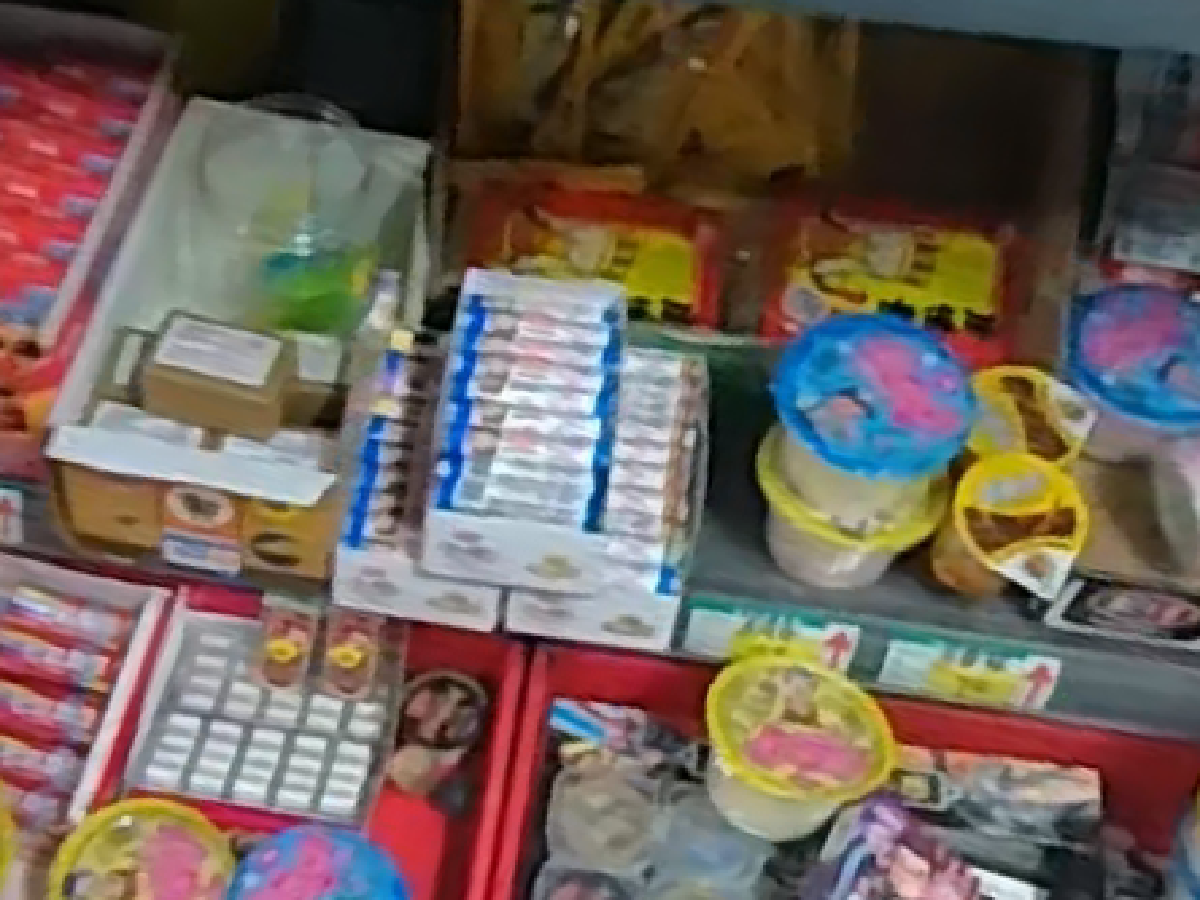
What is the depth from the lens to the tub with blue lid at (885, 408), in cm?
82.1
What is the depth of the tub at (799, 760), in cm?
86.4
